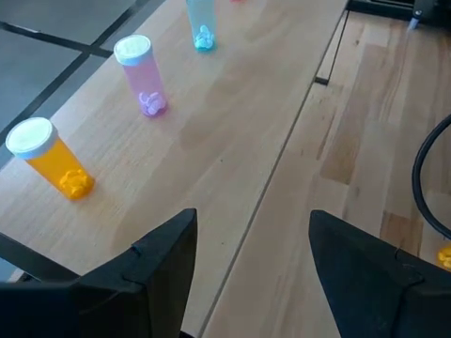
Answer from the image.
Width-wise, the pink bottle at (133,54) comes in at 2.2 cm.
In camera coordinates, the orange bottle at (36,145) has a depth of 16.8 cm.
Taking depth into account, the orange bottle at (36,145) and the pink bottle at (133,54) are 8.7 cm apart.
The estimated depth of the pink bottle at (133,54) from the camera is 20.7 cm.
